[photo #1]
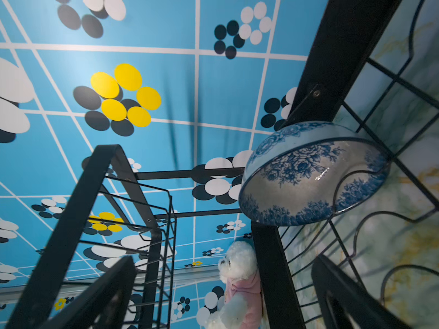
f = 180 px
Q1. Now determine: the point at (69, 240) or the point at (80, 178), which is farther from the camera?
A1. point at (80, 178)

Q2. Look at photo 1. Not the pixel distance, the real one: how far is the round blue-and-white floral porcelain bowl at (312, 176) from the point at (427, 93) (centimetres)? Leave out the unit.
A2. 9.9

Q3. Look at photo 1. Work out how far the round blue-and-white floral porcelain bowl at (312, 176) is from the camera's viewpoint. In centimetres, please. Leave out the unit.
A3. 19.2

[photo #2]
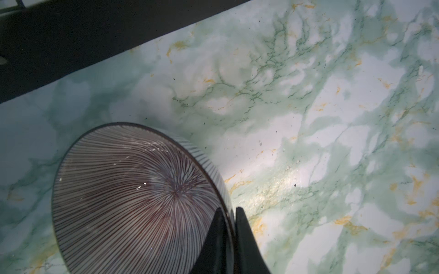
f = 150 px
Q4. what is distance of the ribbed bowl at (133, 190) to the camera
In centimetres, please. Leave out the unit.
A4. 13.2

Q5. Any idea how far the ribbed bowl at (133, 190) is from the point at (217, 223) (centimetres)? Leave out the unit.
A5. 9.2

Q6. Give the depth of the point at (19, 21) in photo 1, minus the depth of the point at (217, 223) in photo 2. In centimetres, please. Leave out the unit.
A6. 10.9

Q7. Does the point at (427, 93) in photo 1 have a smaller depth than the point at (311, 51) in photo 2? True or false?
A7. True

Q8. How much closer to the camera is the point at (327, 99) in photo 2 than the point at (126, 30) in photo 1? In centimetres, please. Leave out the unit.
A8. 3.5

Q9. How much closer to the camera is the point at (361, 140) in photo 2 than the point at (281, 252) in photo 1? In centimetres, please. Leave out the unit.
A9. 14.3

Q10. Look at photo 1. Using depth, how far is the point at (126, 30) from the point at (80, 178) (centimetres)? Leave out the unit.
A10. 16.4

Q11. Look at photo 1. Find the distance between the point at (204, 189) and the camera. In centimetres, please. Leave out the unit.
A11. 40.9

